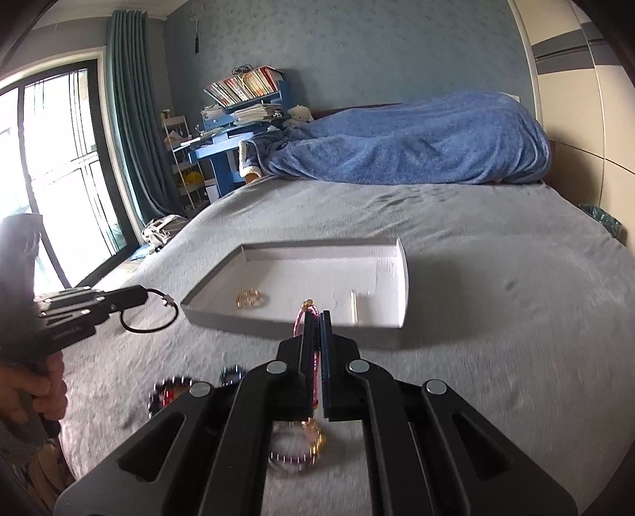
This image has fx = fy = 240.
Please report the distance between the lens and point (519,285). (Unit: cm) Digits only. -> 25.9
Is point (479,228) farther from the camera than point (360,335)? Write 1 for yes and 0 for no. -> 1
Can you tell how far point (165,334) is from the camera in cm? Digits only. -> 30.8
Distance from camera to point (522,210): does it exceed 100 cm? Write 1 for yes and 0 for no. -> 0
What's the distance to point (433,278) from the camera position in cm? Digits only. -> 32.3
